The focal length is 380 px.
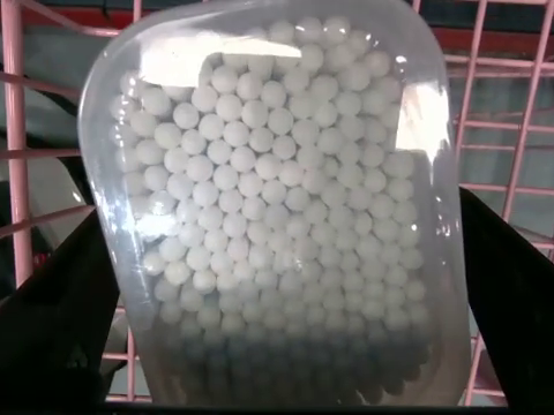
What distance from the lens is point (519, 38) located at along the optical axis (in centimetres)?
61.1

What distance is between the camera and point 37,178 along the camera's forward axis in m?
0.564

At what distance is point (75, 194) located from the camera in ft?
1.850

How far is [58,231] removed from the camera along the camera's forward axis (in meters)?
0.600

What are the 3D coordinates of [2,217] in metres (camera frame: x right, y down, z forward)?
(-0.465, 0.017, 0.609)

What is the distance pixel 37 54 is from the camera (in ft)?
2.450

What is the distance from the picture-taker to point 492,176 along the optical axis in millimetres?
775

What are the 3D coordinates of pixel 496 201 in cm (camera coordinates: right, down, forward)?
(42.7, -1.2, 75.4)

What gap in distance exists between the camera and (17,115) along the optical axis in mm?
100

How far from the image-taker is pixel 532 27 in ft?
1.979

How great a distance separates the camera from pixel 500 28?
60.8 cm
